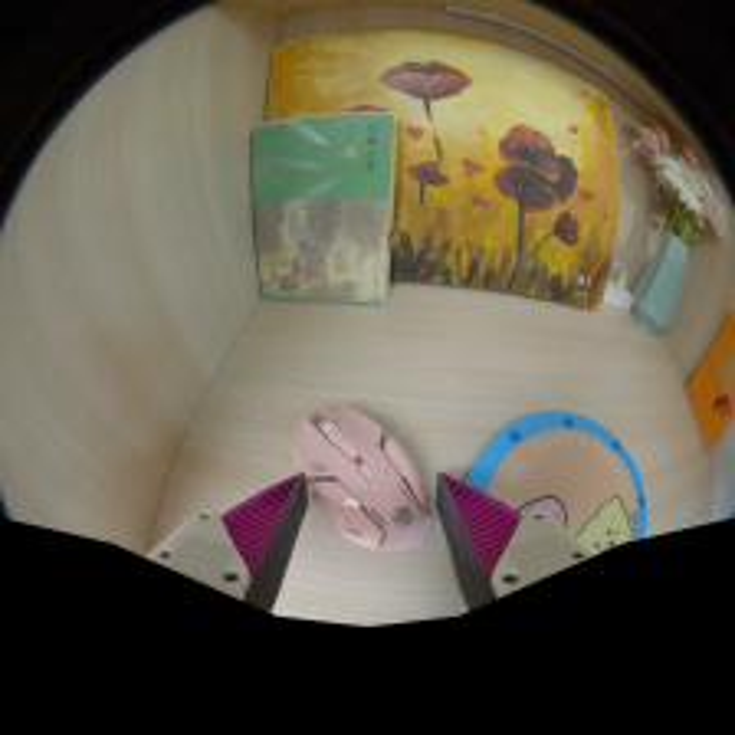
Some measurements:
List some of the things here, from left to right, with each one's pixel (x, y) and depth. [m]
white plastic object: [201, 549]; 0.073 m
green book: [323, 185]; 0.270 m
pink computer mouse: [372, 490]; 0.162 m
white plastic object: [536, 549]; 0.072 m
round blue mouse pad: [562, 467]; 0.193 m

